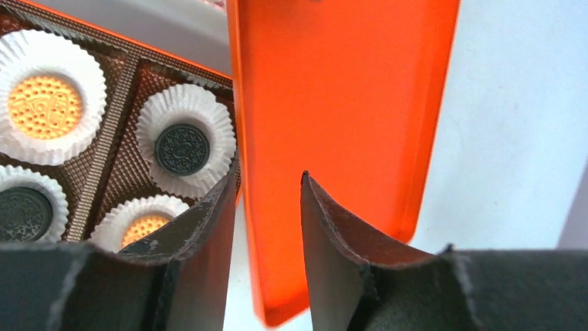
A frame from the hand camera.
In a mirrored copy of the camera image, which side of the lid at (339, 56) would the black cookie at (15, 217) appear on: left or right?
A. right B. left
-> A.
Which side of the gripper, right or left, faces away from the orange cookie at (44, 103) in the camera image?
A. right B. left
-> A.
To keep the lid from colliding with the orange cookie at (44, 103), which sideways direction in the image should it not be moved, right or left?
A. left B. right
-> A.
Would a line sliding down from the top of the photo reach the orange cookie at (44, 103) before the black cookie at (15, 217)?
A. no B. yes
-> B.
